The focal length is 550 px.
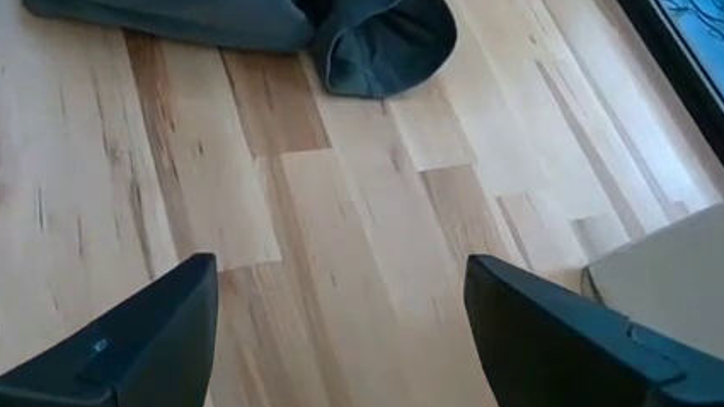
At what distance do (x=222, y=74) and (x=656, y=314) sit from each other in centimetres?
23.8

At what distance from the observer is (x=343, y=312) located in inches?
9.43

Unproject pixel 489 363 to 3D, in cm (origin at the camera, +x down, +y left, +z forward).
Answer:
(2.8, -2.2, 9.9)

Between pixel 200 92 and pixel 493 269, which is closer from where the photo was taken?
pixel 493 269

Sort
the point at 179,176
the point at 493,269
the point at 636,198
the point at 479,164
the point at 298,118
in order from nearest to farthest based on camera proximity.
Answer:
1. the point at 493,269
2. the point at 179,176
3. the point at 298,118
4. the point at 479,164
5. the point at 636,198

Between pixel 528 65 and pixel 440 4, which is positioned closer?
pixel 440 4

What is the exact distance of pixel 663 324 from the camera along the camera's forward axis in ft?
0.908

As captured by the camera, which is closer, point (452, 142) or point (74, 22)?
point (74, 22)

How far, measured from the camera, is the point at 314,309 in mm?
234

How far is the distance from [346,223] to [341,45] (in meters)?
0.098

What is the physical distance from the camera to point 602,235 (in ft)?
1.108

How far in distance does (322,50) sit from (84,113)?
0.121 m

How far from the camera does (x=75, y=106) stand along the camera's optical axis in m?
0.220

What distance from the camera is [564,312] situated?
3.25 inches

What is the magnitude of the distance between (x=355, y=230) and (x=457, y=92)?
124 mm

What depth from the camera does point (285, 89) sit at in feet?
0.904

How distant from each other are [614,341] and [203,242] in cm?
17.8

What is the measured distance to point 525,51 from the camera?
38.4cm

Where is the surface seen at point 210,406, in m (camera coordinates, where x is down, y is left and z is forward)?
(0.074, 0.056, 0.199)

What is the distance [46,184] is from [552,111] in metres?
0.300

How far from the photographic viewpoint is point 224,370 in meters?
0.206

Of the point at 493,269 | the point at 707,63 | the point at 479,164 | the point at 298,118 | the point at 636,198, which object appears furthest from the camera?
the point at 707,63

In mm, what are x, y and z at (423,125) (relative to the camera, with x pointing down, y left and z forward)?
(-44, -33, 309)
